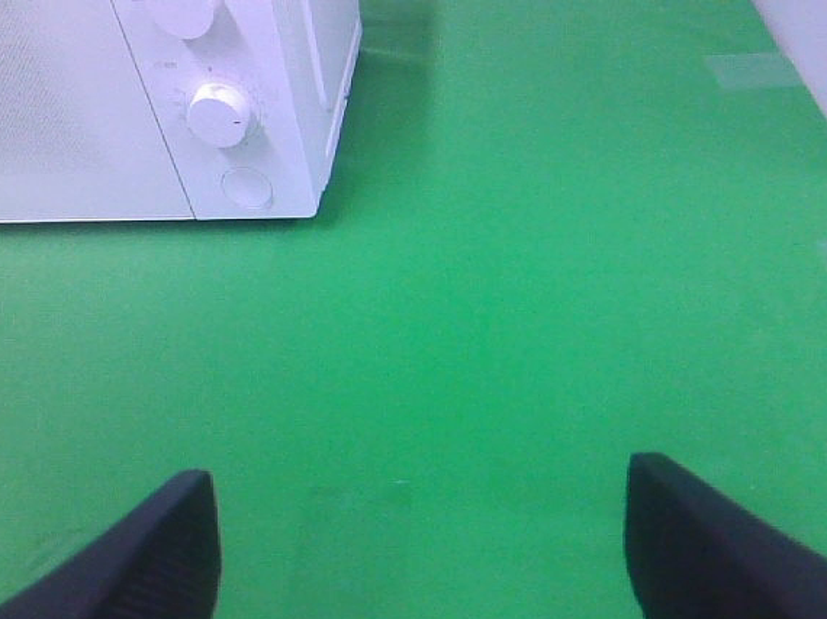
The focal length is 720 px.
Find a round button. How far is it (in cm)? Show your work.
Position in the image: (244, 184)
Endpoints: (224, 188), (272, 188)
Size in the image = 272 - 224 = 48 px
True size ≈ 3.4 cm
Depth = focal length * true size / size in the image = 720 * 3.4 / 48 = 51.0 cm
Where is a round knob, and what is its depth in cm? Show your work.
Position in the image: (218, 109)
Endpoints: (209, 144), (229, 85)
Size in the image = sqrt((229 - 209)^2 + (144 - 85)^2) = 62 px
True size ≈ 3.9 cm
Depth = focal length * true size / size in the image = 720 * 3.9 / 62 = 45.3 cm
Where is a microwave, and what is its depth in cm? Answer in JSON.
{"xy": [96, 109], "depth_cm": 47.1}
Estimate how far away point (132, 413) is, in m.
0.440
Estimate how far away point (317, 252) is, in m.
0.523
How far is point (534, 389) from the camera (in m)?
0.433
